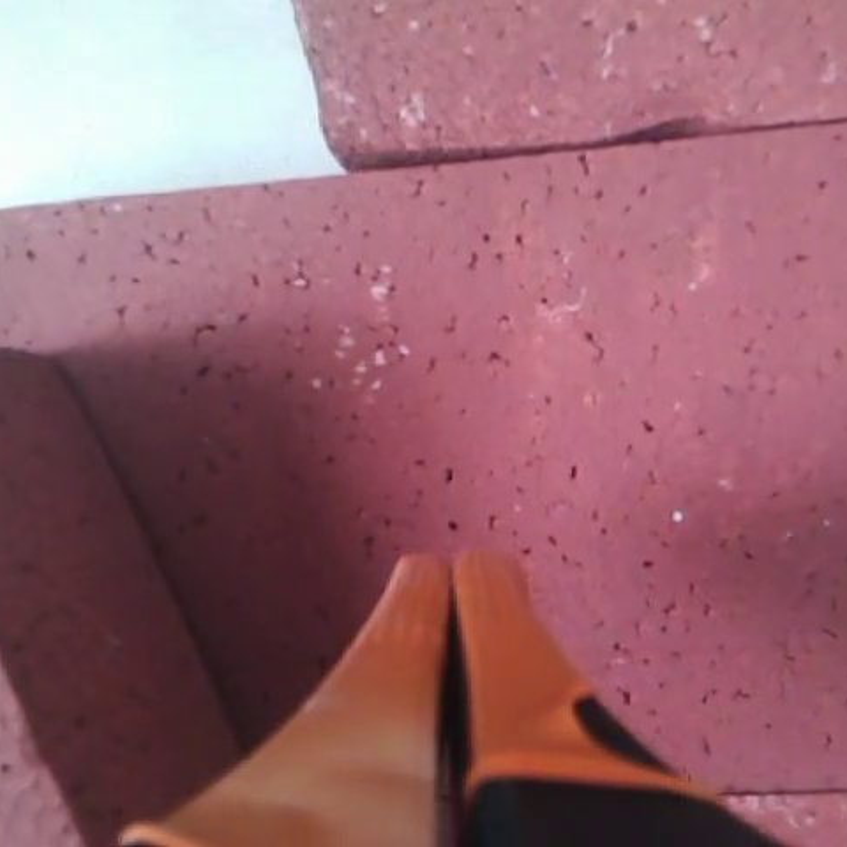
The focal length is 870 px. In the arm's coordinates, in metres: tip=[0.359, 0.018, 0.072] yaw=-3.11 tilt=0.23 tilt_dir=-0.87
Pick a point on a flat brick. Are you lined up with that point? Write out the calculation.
Flat brick: at (639, 390)
Going straight down, the gripper lands at: (487, 514)
Offset right in the image ≈ 0.027 m
Offset up in the image ≈ 0.025 m
Image right, in the arm's axes = (cos(yaw), sin(yaw)) = (cos(-3.11), sin(-3.11)) = (-1.000, -0.032)
Image up, in the arm's axes = (-sin(yaw), cos(yaw)) = (0.032, -1.000)
Move = offset right × image right + offset up × image up = 0.027 × (-1.000, -0.032) + 0.025 × (0.032, -1.000) = (-0.026, -0.026) m
Target = tip + move = (0.359, 0.018) + (-0.026, -0.026) = (0.333, -0.008) m
Length of the move = √((-0.026)² + (-0.026)²) = 0.037 m
Lined up (within 0.02 m)? 0.037 ≥ 0.02, so no
